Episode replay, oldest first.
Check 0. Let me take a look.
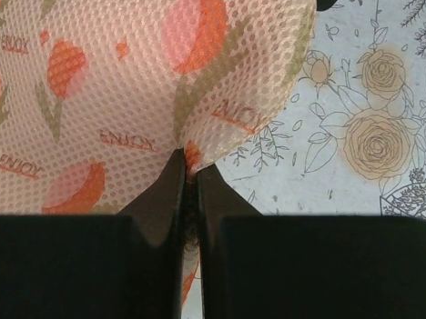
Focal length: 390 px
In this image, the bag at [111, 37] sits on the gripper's left.
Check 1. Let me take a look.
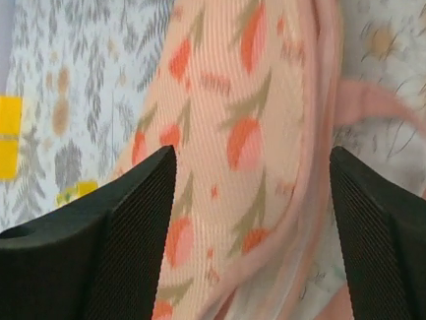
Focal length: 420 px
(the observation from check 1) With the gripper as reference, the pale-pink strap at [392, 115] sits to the right.
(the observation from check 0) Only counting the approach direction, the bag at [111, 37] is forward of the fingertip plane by 2.7 cm.
